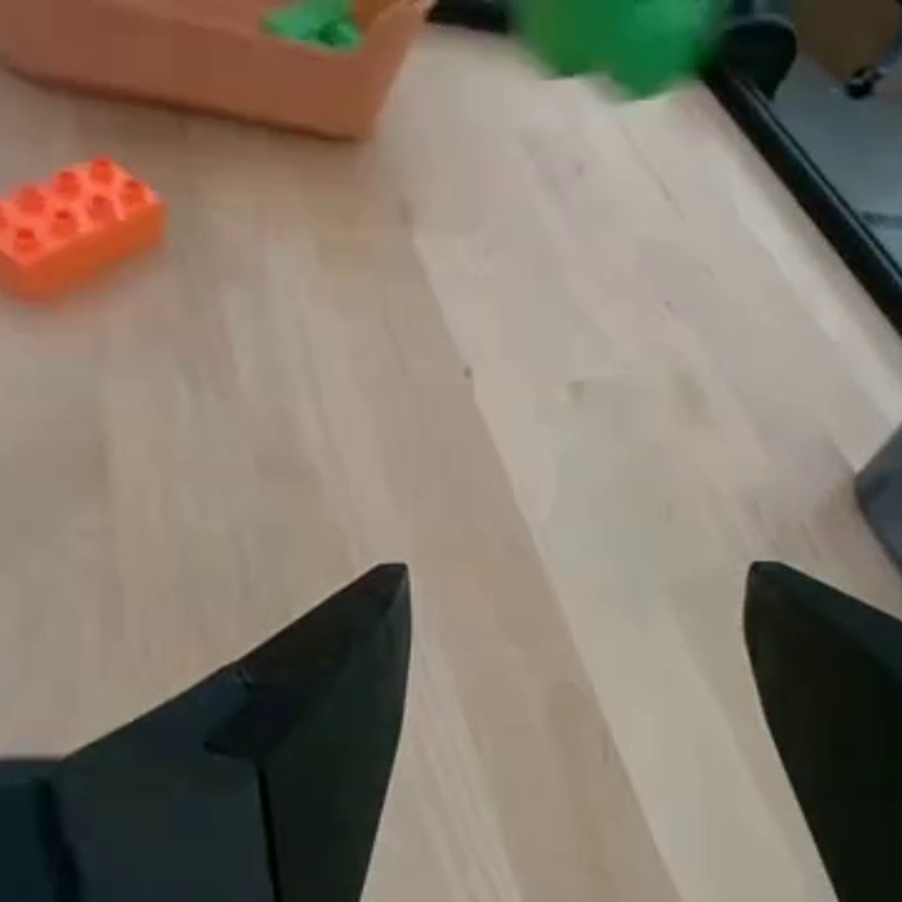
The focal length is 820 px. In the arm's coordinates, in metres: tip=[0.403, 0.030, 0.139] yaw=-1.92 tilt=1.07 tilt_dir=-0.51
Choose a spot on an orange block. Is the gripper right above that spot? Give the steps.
Orange block: at (46, 236)
Spot straight below the gripper: (383, 860)
Gap right in the picture ≈ -0.142 m
Gap up in the picture ≈ 0.185 m
Picture right, in the arm's axes = (cos(yaw), sin(yaw)) = (cos(-1.92), sin(-1.92)) = (-0.342, -0.940)
Picture up, in the arm's axes = (-sin(yaw), cos(yaw)) = (0.940, -0.342)
Move = gap right * picture right + gap up * picture up = -0.142 * (-0.342, -0.940) + 0.185 * (0.940, -0.342) = (0.222, 0.070) m
Goal = tip + move = (0.403, 0.030) + (0.222, 0.070) = (0.625, 0.100) m
Distance to move = sqrt(0.222^2 + 0.070^2) = 0.233 m
Lined up (within 0.02 m)? 0.233 >= 0.02, so no
